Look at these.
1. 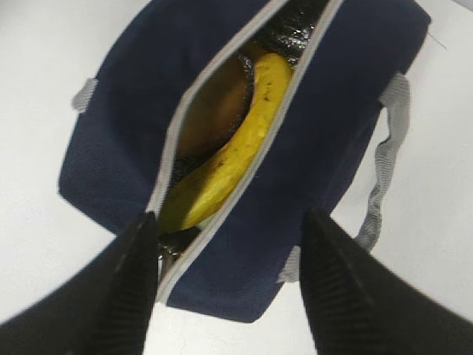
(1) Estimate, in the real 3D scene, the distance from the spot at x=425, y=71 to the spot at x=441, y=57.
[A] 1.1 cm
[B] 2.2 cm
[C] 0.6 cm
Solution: B
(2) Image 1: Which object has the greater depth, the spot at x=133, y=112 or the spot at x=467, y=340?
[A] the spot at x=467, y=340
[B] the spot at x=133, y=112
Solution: B
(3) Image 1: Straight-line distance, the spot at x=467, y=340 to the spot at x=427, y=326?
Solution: 0.6 cm
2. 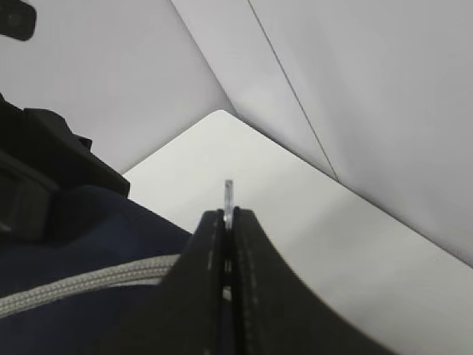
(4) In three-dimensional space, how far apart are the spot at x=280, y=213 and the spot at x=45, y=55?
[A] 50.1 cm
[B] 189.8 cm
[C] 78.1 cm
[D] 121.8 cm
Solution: A
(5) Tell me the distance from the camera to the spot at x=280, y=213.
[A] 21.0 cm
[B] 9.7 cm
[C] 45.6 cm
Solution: C
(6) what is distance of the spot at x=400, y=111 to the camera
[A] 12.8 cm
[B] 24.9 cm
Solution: B
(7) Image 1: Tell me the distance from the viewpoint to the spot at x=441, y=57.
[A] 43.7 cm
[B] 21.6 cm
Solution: A
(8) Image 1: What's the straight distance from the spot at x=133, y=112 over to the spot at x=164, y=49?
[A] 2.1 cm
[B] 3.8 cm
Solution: B
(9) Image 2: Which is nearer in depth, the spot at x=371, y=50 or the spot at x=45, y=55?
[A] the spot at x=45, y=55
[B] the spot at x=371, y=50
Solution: B
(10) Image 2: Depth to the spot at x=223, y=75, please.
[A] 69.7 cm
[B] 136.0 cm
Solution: A
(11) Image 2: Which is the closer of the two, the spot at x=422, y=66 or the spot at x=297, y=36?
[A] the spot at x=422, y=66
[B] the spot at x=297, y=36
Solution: A
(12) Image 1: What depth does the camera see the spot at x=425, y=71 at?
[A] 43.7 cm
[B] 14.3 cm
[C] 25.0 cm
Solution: A
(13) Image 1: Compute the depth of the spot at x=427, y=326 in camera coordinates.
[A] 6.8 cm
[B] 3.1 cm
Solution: A
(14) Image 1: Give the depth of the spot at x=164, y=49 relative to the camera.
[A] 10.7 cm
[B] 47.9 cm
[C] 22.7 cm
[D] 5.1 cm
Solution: C
